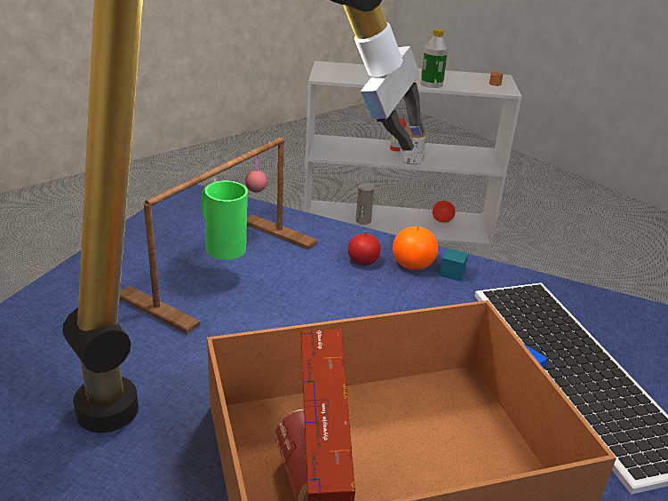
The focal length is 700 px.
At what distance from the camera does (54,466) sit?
2.791 ft

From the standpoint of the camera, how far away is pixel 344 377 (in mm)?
788

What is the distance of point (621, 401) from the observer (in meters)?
0.985

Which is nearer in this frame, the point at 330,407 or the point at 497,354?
the point at 330,407

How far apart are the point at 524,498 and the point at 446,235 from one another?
5.245 feet

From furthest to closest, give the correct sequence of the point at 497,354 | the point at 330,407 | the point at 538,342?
the point at 538,342, the point at 497,354, the point at 330,407

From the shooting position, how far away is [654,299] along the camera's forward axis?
251.1cm

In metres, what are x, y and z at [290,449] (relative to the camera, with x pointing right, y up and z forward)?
(-0.051, -0.231, 0.811)

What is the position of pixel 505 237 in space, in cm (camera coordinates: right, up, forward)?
(70.1, 5.2, 284.3)

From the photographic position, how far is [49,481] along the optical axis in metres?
0.832

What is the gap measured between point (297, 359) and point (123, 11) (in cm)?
49.0

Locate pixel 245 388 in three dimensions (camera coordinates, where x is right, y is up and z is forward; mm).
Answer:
(-120, -188, 948)

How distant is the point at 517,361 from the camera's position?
926 millimetres

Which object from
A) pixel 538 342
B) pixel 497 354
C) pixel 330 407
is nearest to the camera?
pixel 330 407

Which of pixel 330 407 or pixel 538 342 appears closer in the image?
pixel 330 407

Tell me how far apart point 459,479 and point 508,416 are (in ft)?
0.462

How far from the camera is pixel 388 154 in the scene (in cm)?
223.4

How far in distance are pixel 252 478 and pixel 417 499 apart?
24.2cm

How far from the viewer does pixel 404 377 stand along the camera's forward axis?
1.023 m

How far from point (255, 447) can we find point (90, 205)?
0.367 m

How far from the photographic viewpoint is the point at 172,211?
142.2 cm

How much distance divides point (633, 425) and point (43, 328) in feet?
2.867
